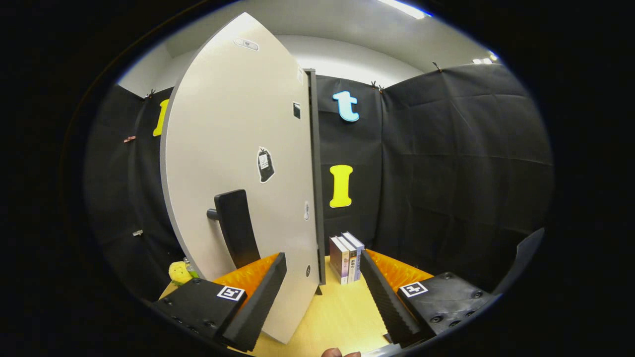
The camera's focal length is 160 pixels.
For my depth test, please say which of point (446, 204) and the dark upright frame strip at (317, 188) is the farther object.
Point (446, 204).
For my depth test, please say which of point (372, 203) and point (356, 257) is the farther object.
Point (372, 203).
For my depth test, please say which of point (345, 295) and point (376, 174) is the farther object.
Point (376, 174).
For my depth test, please say which of point (449, 220) and point (430, 152) is the farther object.
Point (430, 152).
So how far is the dark upright frame strip at (317, 188) from point (376, 174)?
33.8 inches.
Please determine how far apart point (345, 295) and point (430, 152) are.
39.0 inches.
Q: distance between point (356, 257) and point (446, 204)?
24.9 inches.
